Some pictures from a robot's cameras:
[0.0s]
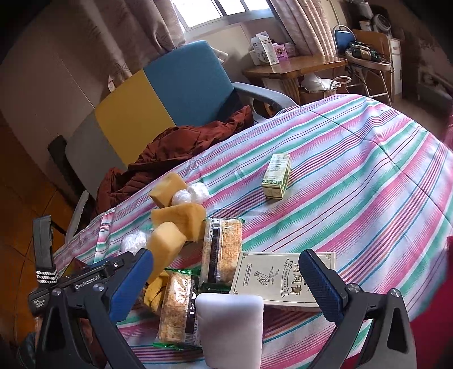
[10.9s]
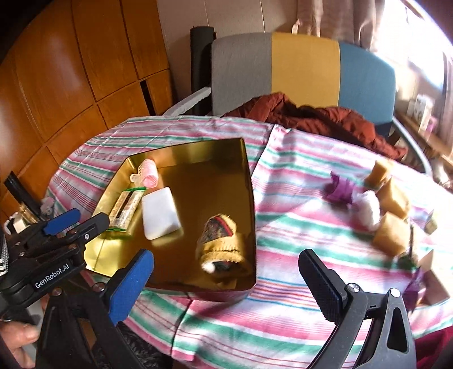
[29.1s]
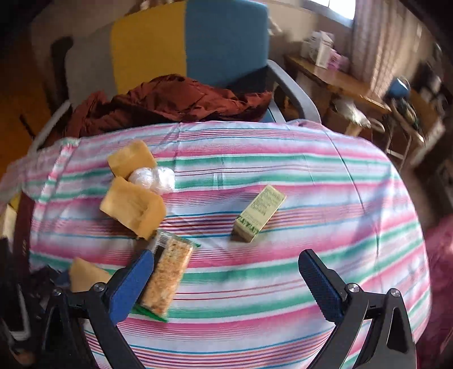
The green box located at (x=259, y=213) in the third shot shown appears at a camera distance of 206 mm.
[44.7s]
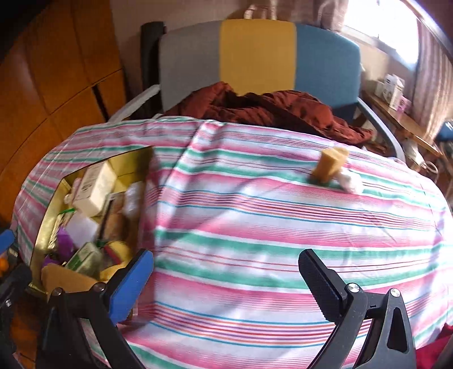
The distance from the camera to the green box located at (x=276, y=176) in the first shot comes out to 251 mm.
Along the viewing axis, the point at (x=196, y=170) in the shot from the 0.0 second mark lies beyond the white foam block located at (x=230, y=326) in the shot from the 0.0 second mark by 273 mm.
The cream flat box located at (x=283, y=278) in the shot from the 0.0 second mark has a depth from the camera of 139 mm.
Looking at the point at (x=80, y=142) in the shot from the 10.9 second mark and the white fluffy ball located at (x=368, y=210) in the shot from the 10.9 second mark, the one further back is the point at (x=80, y=142) in the shot from the 10.9 second mark.
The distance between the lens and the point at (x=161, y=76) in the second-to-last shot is 430 mm.
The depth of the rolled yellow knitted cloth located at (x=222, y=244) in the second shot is 189 mm.
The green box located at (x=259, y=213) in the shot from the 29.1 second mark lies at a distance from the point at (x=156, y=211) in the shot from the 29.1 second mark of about 126 mm.
